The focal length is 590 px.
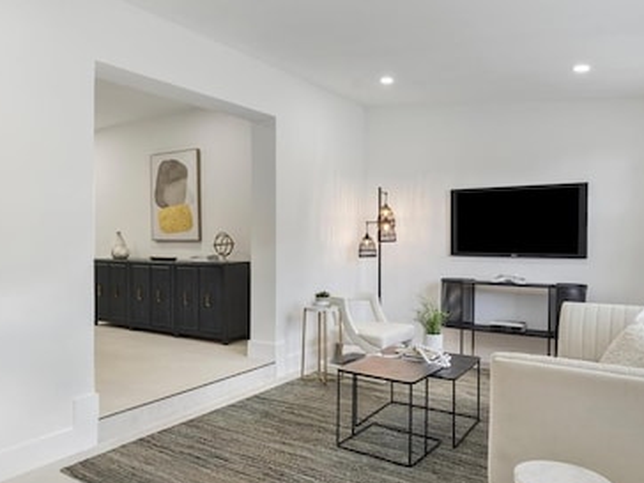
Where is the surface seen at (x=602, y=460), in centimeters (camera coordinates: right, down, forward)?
(101, 79, 234)

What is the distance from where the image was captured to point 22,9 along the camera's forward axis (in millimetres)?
2831

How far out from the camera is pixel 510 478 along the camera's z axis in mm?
2534

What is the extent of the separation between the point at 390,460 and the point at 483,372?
7.92ft

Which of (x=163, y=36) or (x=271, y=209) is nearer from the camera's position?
(x=163, y=36)

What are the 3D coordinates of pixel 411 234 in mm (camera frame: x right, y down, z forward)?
(931, -86, 6504)

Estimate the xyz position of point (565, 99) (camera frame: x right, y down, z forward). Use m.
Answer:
(2.30, -1.36, 5.90)

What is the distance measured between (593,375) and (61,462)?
256 cm

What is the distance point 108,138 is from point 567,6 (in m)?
5.96

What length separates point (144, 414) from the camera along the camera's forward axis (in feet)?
12.3

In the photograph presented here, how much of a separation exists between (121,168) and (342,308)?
4.08 meters

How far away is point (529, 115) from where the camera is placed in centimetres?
603

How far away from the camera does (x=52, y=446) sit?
3.06 meters

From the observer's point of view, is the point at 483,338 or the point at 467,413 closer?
the point at 467,413

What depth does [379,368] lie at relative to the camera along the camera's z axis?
3.59m

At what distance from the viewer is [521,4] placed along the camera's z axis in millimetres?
3551

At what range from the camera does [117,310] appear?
6953 mm

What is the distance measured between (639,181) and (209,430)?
14.5ft

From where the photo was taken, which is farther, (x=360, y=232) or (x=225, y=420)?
(x=360, y=232)

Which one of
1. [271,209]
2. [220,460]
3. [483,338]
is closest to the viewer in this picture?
[220,460]

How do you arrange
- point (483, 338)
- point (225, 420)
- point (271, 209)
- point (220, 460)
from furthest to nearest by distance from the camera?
point (483, 338) > point (271, 209) > point (225, 420) > point (220, 460)

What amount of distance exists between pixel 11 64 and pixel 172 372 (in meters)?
2.79

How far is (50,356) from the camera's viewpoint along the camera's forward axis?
3049 millimetres
